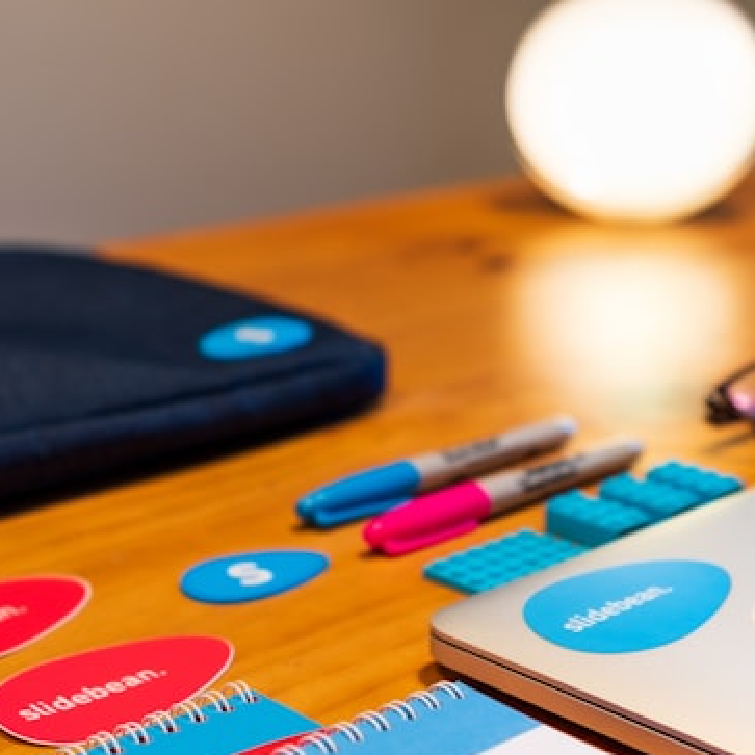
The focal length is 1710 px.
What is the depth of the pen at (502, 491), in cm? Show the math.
Opposite edges: (365, 544), (640, 442)
Actual size across the view ≈ 12.6 cm
Apparent size = √((640 - 365)² + (544 - 442)²) = 293 px
Depth = focal length × actual size / apparent size = 1710 × 12.6 / 293 = 73.5 cm
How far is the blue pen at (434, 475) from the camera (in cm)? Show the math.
Opposite edges: (297, 517), (575, 423)
Actual size across the view ≈ 13.1 cm
Apparent size = √((575 - 297)² + (517 - 423)²) = 293 px
Depth = focal length × actual size / apparent size = 1710 × 13.1 / 293 = 76.5 cm
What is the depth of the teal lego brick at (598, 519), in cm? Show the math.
Opposite edges: (548, 501), (644, 527)
Actual size across the view ≈ 4.1 cm
Apparent size = √((644 - 548)² + (527 - 501)²) = 99 px
Depth = focal length × actual size / apparent size = 1710 × 4.1 / 99 = 70.8 cm
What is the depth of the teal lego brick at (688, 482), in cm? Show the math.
Opposite edges: (648, 470), (735, 493)
Actual size across the view ≈ 3.9 cm
Apparent size = √((735 - 648)² + (493 - 470)²) = 90 px
Depth = focal length × actual size / apparent size = 1710 × 3.9 / 90 = 74.1 cm
